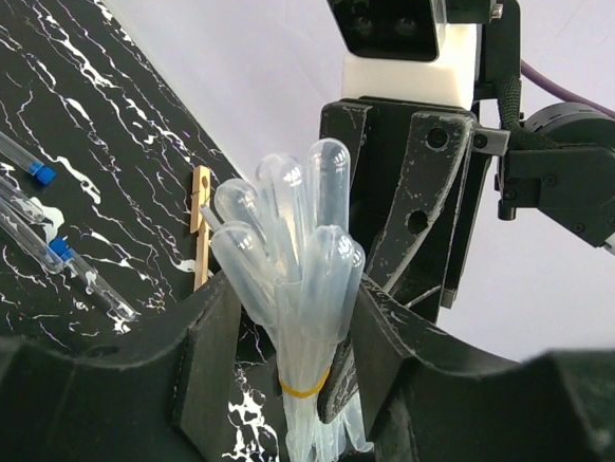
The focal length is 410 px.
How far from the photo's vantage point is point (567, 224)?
9.14 inches

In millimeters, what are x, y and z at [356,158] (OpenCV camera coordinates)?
(20, -30, 171)

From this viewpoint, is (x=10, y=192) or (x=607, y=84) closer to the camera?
(x=10, y=192)

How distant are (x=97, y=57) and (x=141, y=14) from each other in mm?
128

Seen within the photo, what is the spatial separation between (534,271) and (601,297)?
3.93 inches

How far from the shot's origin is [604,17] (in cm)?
43.4

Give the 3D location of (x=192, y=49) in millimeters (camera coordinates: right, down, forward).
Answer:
(-158, -250, 560)

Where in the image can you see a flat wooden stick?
[202, 229]

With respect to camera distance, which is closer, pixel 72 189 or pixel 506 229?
pixel 72 189

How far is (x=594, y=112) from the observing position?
0.225 m

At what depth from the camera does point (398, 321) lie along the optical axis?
0.097m

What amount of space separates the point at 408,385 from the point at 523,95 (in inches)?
19.72

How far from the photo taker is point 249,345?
1.434 feet

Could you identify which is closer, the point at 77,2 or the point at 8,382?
the point at 8,382

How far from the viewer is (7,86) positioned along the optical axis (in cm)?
34.8

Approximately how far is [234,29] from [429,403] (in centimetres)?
57.1

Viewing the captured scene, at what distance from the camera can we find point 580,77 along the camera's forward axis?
18.25 inches

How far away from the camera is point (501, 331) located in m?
0.669
